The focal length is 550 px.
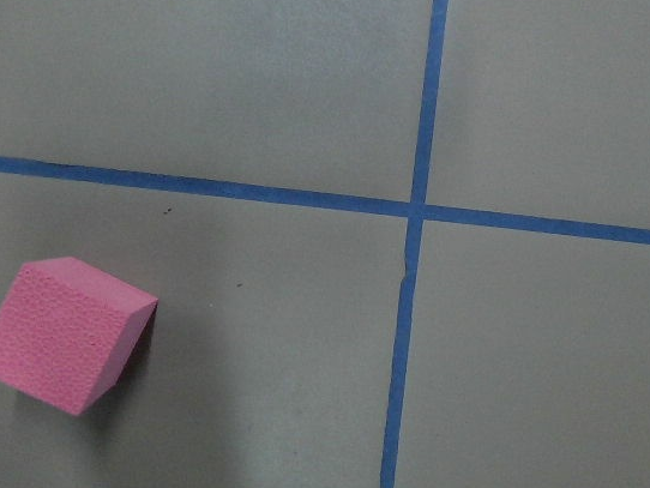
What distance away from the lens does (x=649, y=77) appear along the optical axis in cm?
36.3

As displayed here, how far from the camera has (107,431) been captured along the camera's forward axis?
35.2cm

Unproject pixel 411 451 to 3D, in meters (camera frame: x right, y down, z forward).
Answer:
(0.057, 0.136, 0.363)

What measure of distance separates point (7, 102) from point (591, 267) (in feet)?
1.27

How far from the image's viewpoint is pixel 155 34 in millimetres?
347

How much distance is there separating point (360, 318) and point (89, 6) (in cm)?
25.7

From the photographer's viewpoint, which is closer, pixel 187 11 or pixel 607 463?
pixel 187 11

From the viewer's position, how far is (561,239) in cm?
36.4

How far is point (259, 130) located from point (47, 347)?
6.79 inches

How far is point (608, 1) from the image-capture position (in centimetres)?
36.0

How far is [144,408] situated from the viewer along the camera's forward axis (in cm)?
35.3

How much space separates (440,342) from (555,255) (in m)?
0.10

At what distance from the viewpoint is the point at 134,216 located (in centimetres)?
34.9

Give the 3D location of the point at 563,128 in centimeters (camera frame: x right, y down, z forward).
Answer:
(15.7, -7.6, 36.1)

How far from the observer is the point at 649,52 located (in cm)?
36.3

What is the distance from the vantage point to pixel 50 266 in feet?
1.00

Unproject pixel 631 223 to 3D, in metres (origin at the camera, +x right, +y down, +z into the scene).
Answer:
(0.206, -0.014, 0.366)

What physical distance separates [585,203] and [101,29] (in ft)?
1.08
